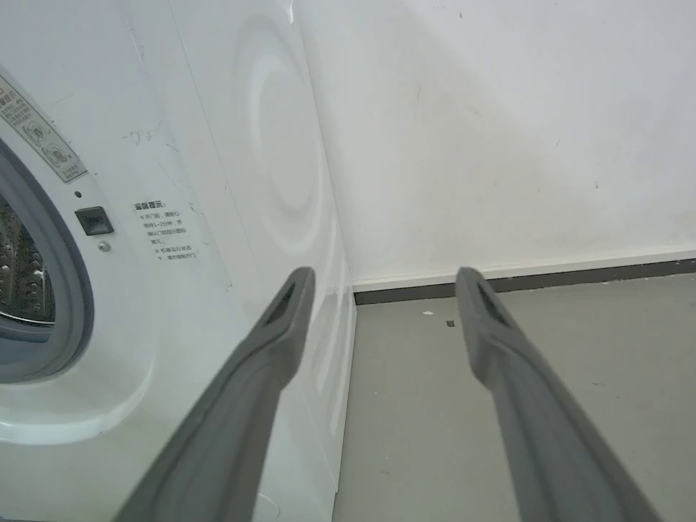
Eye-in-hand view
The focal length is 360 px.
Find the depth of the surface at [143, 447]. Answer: I'd say 41.6cm.
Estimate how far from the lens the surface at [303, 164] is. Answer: The surface at [303, 164] sits about 53.8cm away.
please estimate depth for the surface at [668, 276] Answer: It's about 78.8cm away.
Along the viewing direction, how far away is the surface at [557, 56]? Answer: 60.7cm or so.
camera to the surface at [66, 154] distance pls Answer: It's roughly 26.7cm from the lens.
